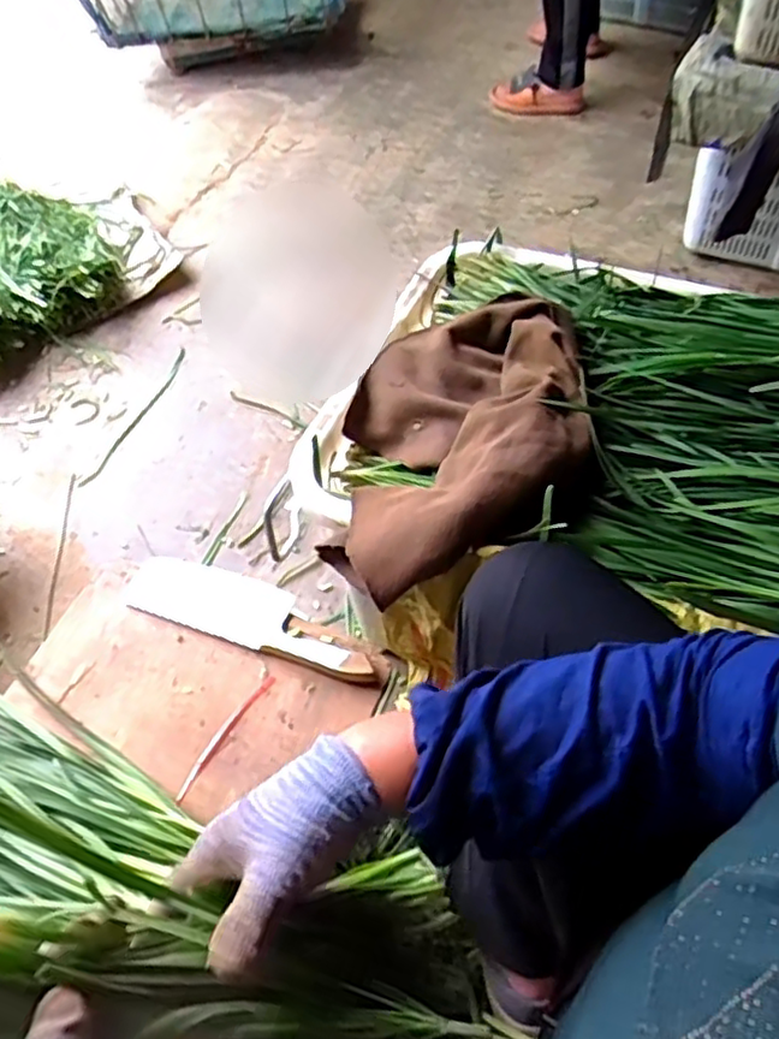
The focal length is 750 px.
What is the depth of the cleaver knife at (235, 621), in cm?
76.2
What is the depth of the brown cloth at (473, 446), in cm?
75.2
